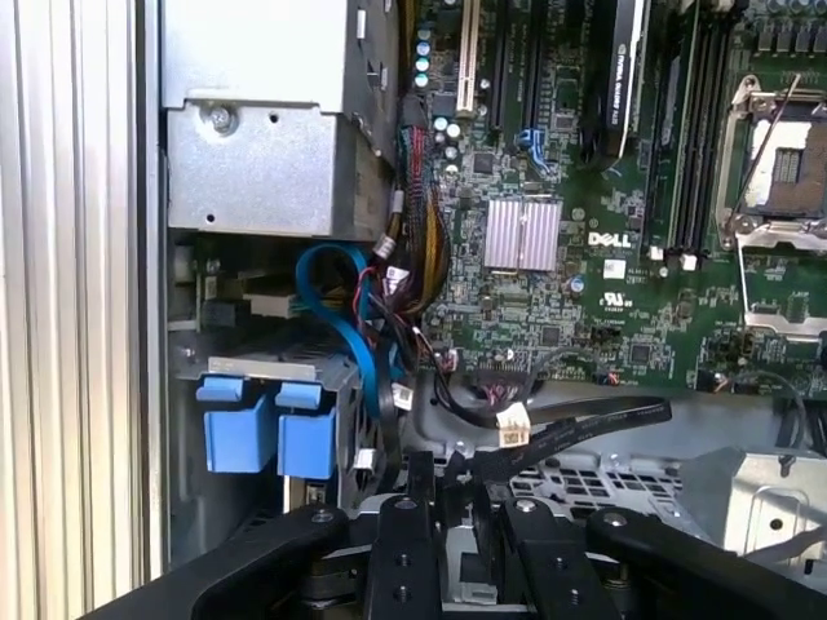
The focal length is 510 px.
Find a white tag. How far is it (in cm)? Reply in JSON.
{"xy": [514, 423], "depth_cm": 21.8}
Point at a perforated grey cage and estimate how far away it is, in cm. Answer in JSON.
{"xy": [609, 485], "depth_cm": 32.2}
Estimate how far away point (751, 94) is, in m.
0.30
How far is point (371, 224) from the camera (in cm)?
26.7
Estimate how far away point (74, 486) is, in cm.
19.9
